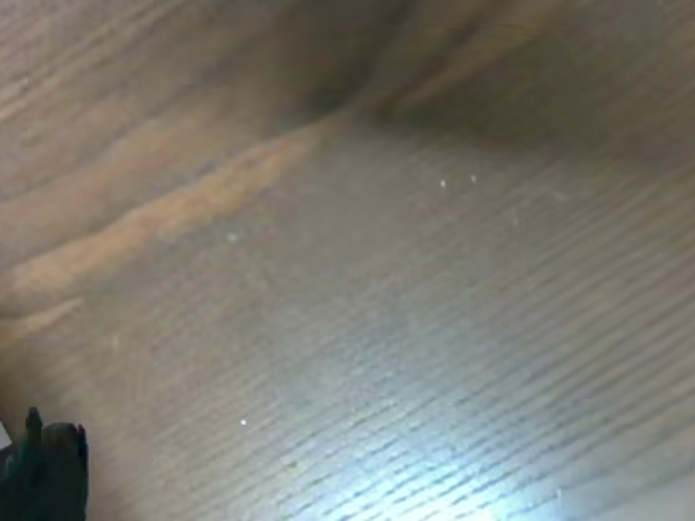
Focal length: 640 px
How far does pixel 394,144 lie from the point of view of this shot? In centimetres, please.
23.3
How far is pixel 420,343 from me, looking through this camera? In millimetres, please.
233
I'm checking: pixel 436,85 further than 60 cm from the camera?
no
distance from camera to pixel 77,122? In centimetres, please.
25.3
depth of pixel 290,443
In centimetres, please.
24.2
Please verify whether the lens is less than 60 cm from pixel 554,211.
yes
